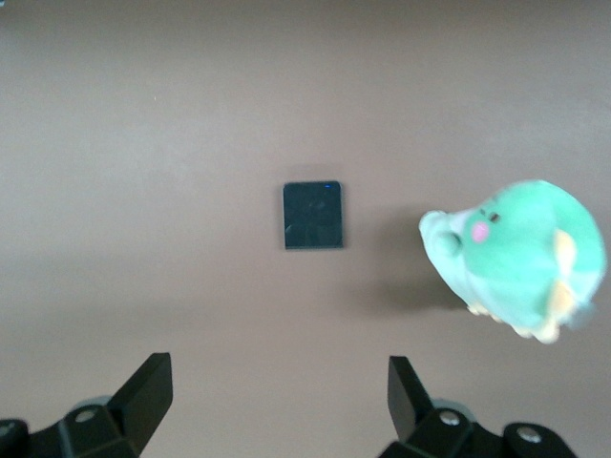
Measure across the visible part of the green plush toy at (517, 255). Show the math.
True size ≈ 13.0 cm
Endpoints: (497, 193), (546, 343)
Size in pixels = sqrt((546 - 497)^2 + (343 - 193)^2) = 158 px
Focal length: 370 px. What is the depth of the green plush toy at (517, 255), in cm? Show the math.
Distance from the camera = focal length * true size / size in pixels = 370 * 13.0 / 158 = 30.4 cm
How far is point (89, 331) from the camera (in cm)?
49.8
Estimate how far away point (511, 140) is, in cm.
44.0
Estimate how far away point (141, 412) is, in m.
0.12
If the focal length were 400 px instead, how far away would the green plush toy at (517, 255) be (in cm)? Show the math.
Distance from the camera = focal length * true size / size in pixels = 400 * 13.0 / 158 = 32.9 cm
